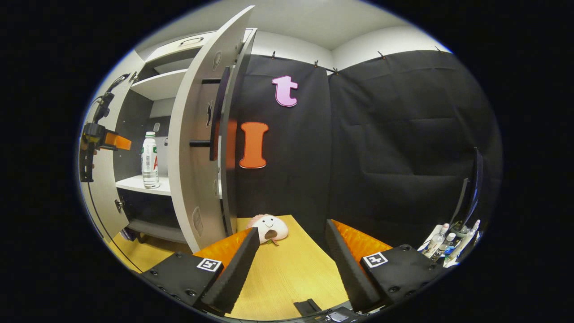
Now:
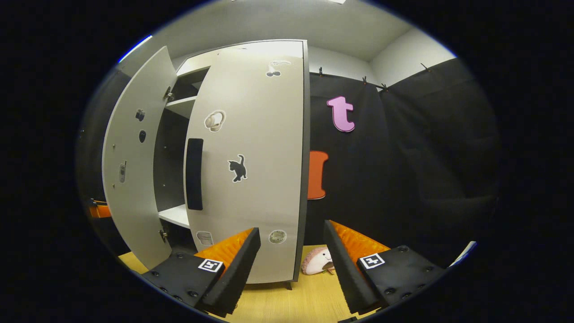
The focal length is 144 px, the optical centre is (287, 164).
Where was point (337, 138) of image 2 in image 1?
[279, 112]
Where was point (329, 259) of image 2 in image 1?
[270, 228]
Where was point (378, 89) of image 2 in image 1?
[328, 72]
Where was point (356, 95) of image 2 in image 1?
[303, 76]
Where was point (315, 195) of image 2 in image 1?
[254, 164]
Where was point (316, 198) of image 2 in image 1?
[255, 168]
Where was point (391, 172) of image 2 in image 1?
[333, 146]
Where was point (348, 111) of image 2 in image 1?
[291, 89]
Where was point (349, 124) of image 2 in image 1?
[291, 100]
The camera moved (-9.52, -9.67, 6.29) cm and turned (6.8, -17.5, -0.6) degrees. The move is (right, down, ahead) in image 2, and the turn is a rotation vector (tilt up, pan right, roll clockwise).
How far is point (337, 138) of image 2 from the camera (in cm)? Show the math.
Match in image 1: (279, 112)
Lens distortion: too large to triangulate
Depth ~ 84.7 cm
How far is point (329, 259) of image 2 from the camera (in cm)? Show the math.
Match in image 1: (270, 228)
Lens distortion: too large to triangulate
Depth ~ 48.4 cm
